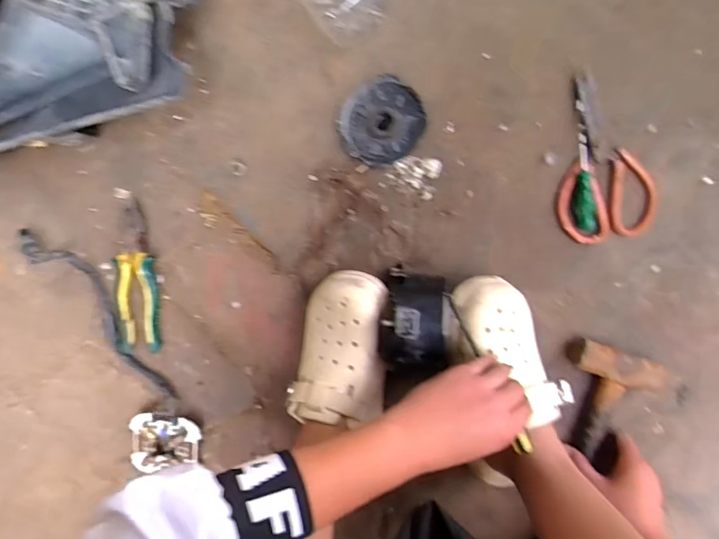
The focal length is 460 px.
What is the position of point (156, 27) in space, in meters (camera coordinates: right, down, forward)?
(-0.212, -0.253, 0.486)

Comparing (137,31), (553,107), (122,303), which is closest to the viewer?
(137,31)

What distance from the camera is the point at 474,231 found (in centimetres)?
55.5

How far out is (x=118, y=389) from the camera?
2.013 feet

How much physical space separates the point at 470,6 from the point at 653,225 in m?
0.34

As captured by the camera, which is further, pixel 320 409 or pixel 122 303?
pixel 122 303

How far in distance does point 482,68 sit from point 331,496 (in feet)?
1.59

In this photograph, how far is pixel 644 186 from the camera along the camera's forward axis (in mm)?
517

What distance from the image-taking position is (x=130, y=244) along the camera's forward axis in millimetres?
582

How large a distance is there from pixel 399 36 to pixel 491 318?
355 millimetres

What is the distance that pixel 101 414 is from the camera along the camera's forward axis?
0.62 m

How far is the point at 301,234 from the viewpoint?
1.899 feet

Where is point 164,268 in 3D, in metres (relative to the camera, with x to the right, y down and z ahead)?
(-0.249, -0.002, 0.596)

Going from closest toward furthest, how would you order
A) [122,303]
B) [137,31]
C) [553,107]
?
1. [137,31]
2. [553,107]
3. [122,303]

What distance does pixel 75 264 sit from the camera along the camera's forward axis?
0.59m

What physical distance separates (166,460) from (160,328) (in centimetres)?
17.0

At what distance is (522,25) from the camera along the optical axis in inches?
20.95

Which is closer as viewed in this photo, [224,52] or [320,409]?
[320,409]

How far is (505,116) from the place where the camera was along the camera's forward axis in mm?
539

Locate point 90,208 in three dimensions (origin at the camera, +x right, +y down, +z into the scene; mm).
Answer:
(-345, -79, 603)

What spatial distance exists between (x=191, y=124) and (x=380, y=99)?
0.780 ft

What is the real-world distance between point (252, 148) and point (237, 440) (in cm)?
37.6
